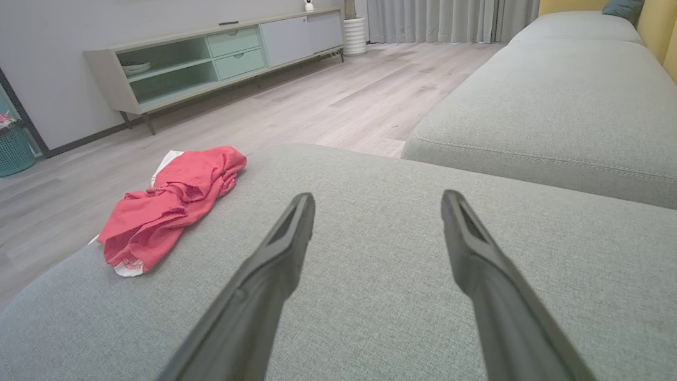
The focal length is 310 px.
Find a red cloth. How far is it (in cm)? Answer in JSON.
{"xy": [152, 213], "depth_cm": 38.7}
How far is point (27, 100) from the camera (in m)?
1.59
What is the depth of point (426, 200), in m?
0.39
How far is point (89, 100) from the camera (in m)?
1.84
